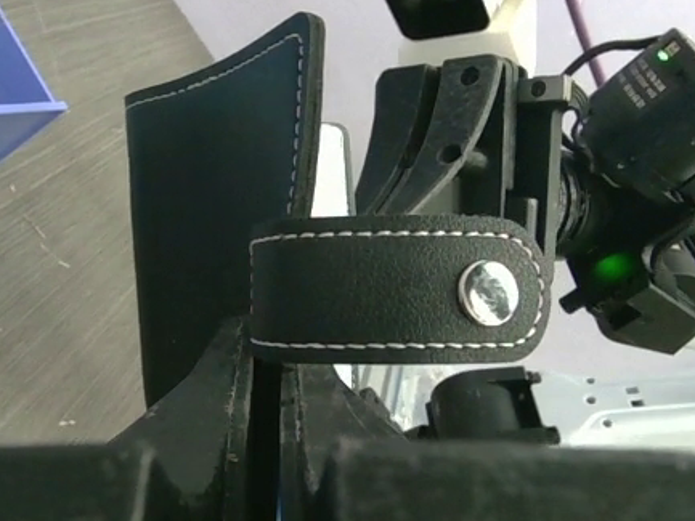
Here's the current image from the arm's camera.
**Question:** Can you measure the point at <647, 282> to the card holder at <214, 199> in inches?
**Answer:** About 10.1 inches

**Question:** Can you measure the point at <142, 137> to the point at <117, 323> in inches?
**Answer:** About 10.5 inches

**Question:** Can you measure the point at <674, 218> to the point at <12, 295> in inches?
**Answer:** About 12.8 inches

**Question:** Can you measure the point at <427, 162> to the point at <440, 278> in inches?
**Answer:** About 6.0 inches

**Question:** Check which of the point at <142, 137> and the point at <427, 162> is farther from the camera.
**Answer:** The point at <427, 162>

